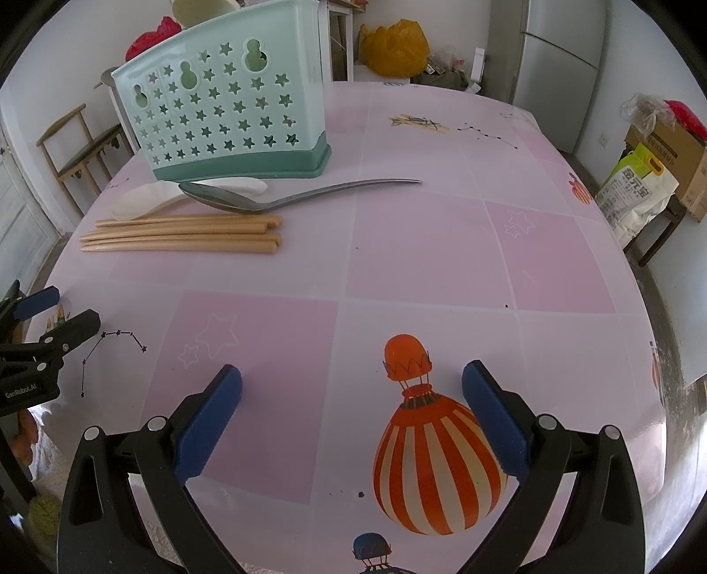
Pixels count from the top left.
(1) How far from the camera would you say the chopsticks near x=181, y=236 is? Answer in meters. Roughly is fine.
Solution: 0.16
(2) How far from the camera would you say the utensil holder near x=226, y=115 is? Answer in meters. Roughly is fine.
Solution: 0.15
(3) How far from the camera would you say the paddle near x=146, y=201 is? Answer in meters. Roughly is fine.
Solution: 0.19
(4) How far from the camera would you say the spoon near x=283, y=201 is? Answer in meters. Roughly is fine.
Solution: 0.17
